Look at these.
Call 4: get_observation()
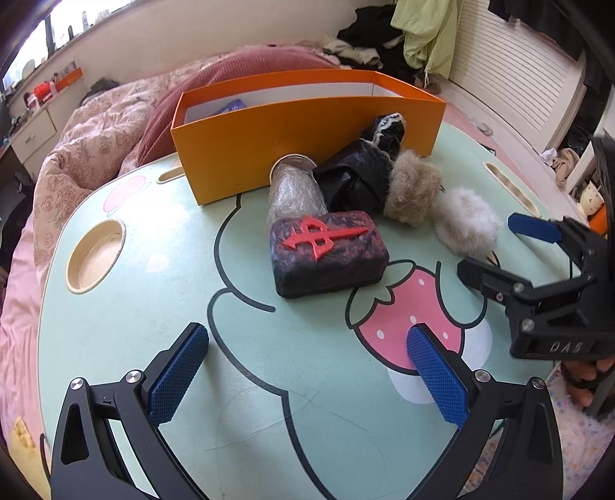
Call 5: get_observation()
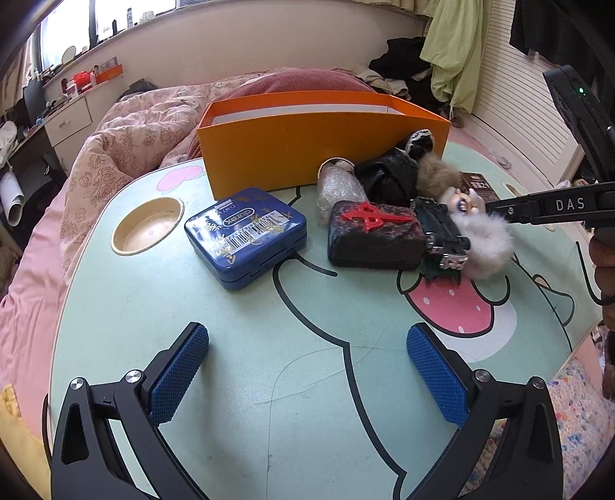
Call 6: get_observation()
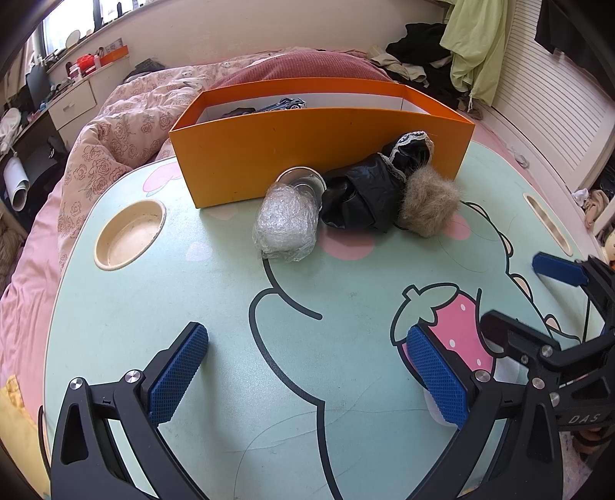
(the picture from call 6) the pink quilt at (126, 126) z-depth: 31.0 cm
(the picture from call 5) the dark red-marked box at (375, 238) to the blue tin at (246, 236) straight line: 7.2 cm
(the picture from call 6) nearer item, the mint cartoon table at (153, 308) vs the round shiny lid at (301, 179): the mint cartoon table
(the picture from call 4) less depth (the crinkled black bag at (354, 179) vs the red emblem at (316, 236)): the red emblem
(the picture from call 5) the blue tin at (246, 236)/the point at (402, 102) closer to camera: the blue tin at (246, 236)
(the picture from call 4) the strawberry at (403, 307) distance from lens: 12.3 cm
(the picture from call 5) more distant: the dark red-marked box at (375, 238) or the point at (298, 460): the dark red-marked box at (375, 238)
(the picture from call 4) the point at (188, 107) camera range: 19.2 cm
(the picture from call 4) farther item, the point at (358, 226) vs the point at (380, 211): the point at (380, 211)
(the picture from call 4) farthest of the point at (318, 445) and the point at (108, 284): the point at (108, 284)
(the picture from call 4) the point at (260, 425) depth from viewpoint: 8.8 cm
